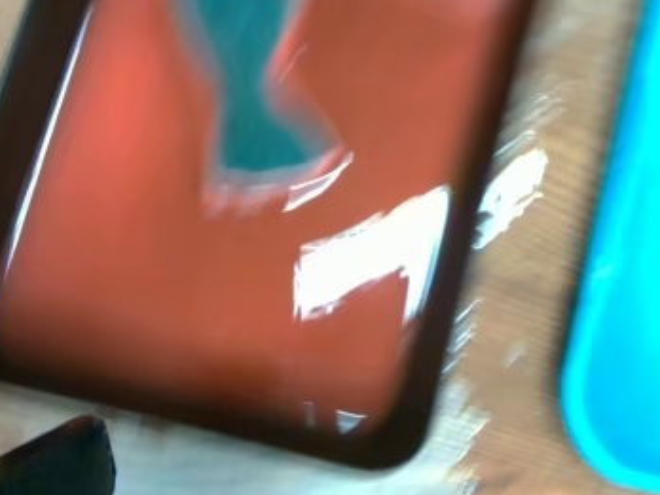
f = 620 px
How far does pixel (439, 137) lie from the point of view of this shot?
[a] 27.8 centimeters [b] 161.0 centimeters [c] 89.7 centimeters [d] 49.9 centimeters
a

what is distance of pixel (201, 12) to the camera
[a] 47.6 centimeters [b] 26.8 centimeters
b

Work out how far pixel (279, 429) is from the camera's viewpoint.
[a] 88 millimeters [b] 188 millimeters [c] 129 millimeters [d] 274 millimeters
d

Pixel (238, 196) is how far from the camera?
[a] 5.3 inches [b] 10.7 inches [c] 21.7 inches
b

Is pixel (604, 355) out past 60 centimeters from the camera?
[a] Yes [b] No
b

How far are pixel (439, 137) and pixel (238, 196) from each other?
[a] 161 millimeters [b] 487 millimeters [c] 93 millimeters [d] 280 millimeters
c

